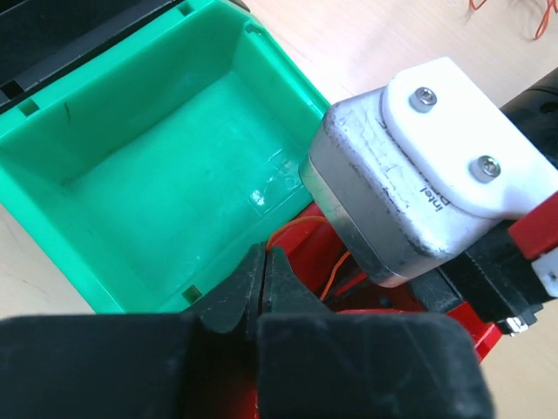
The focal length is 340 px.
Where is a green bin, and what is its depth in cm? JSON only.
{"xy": [157, 192], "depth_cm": 22.8}
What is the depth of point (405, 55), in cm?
28.8
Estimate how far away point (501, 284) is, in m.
0.096
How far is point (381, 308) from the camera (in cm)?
15.4
